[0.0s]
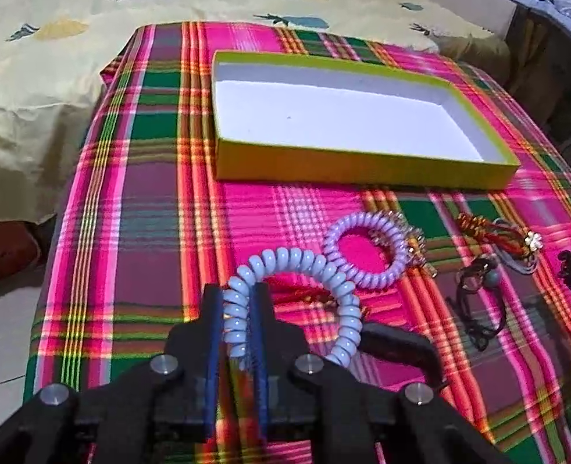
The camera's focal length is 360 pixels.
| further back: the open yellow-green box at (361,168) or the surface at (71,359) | the open yellow-green box at (361,168) |
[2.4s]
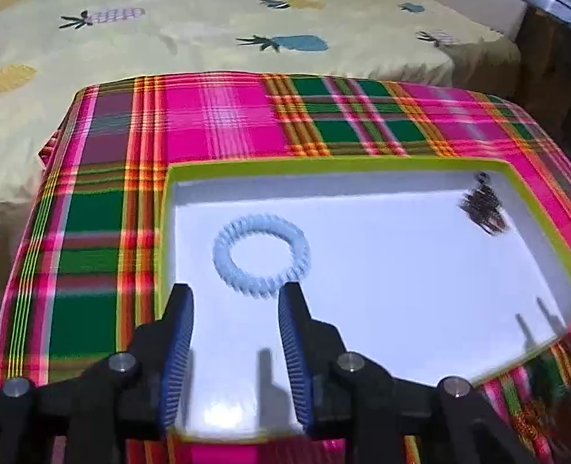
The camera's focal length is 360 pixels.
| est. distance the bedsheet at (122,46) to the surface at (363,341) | 594 mm |
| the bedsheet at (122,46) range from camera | 512 mm |
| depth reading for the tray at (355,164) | 232 mm |
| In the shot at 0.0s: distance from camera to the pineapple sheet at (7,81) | 373 mm |
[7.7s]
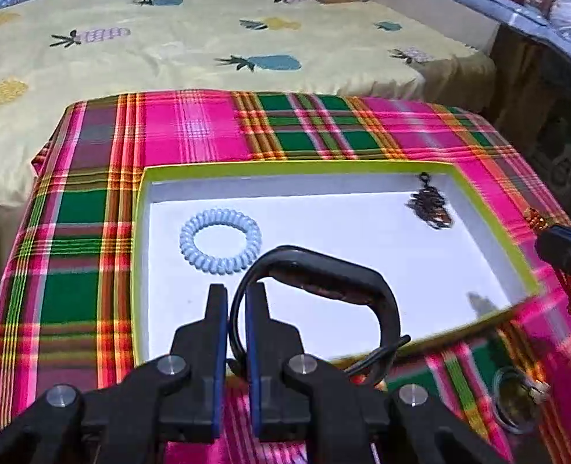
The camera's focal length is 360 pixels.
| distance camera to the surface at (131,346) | 180 mm |
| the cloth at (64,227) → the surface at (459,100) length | 1060 mm |
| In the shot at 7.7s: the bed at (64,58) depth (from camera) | 555 mm |
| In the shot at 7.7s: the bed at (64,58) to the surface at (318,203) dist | 625 mm |
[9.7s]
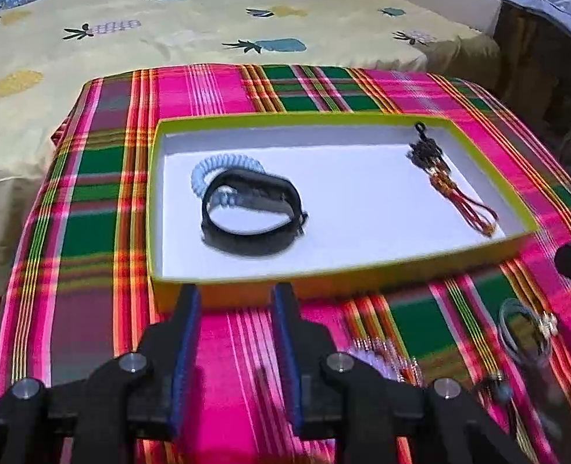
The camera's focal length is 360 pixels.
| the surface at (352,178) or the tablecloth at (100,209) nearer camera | the tablecloth at (100,209) |
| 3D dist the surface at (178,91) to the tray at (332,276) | 272 mm |
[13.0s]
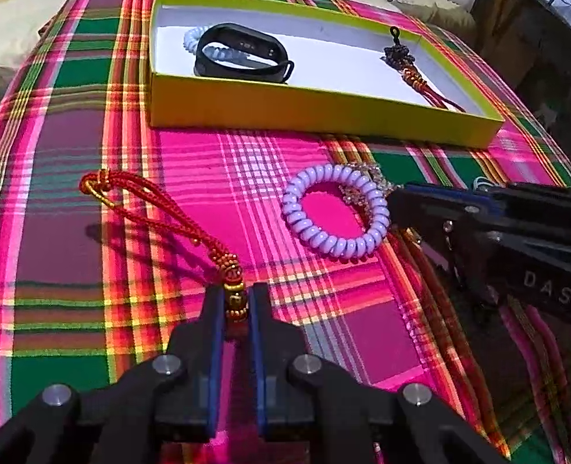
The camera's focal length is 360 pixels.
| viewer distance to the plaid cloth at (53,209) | 133 mm |
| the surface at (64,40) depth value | 208 mm |
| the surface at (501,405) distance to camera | 140 mm |
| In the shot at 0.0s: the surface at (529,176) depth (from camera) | 341 mm |
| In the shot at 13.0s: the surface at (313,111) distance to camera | 197 mm |
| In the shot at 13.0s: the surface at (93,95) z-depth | 182 mm |
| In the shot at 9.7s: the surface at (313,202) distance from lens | 260 mm |
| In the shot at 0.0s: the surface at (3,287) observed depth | 600 mm |
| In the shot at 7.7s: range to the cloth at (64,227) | 219 mm |
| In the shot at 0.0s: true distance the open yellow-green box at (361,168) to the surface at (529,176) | 249 mm |
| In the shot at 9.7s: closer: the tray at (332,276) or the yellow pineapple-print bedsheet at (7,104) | the tray |
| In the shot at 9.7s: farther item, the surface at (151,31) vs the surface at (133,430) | the surface at (151,31) |
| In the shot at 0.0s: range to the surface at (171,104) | 284 mm |
